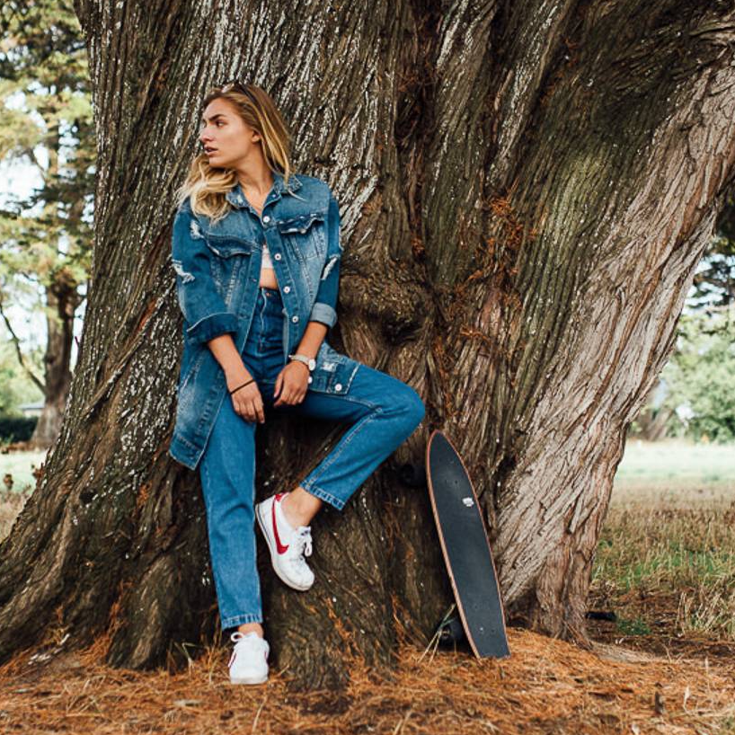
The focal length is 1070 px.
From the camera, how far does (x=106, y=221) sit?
456 cm

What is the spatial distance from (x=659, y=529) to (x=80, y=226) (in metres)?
15.8

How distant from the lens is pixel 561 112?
14.9 ft

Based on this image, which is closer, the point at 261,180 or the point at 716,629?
the point at 261,180

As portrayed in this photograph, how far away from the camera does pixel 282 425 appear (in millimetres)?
4139

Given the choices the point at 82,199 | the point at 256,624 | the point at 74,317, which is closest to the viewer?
the point at 256,624

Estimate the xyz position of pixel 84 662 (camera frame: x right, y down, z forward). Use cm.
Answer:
(-102, 106, 387)

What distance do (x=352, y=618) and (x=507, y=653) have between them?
0.64 meters

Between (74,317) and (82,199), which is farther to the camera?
(74,317)

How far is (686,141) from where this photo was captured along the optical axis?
172 inches

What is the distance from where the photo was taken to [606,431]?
4592 millimetres

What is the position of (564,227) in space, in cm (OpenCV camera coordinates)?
(82, -58, 444)

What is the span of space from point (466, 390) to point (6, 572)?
6.56 ft

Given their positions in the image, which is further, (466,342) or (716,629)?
(716,629)

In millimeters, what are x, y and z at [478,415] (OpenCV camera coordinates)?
(460, 198, 4457)

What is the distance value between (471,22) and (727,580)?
150 inches

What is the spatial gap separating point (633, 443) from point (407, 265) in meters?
38.6

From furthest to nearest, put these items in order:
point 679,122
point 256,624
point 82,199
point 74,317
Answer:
point 74,317, point 82,199, point 679,122, point 256,624

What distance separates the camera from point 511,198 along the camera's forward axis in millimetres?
4530

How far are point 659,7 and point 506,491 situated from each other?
211 centimetres

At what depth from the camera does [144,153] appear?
4.46 meters

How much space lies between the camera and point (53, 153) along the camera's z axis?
28.5m

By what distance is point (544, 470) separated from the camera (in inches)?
178
